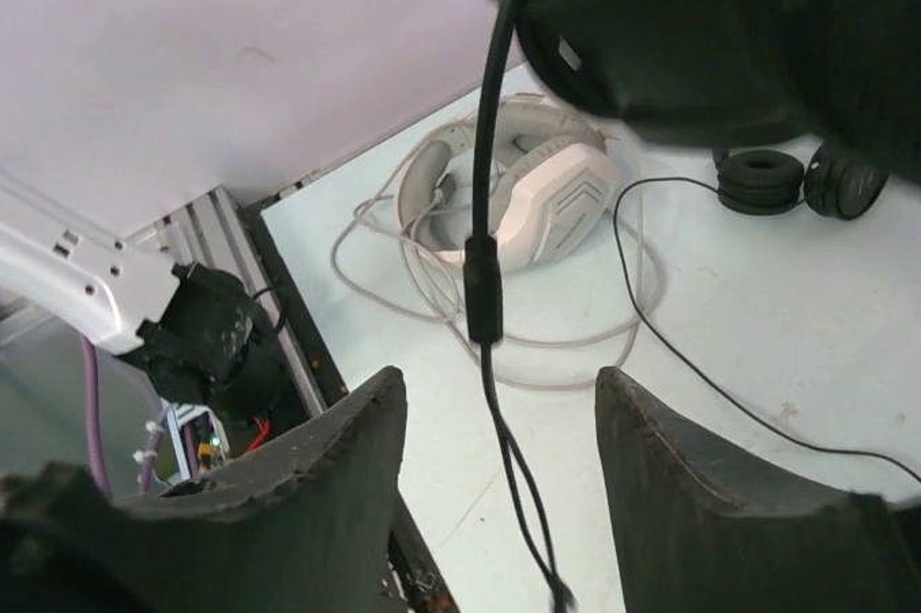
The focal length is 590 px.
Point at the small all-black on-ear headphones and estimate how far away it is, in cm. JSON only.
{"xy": [762, 176], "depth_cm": 47.8}
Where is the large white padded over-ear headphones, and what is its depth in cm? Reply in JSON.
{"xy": [553, 190], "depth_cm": 46.0}
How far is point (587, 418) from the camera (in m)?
0.446
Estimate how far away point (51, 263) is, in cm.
33.9
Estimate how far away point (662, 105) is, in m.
0.108
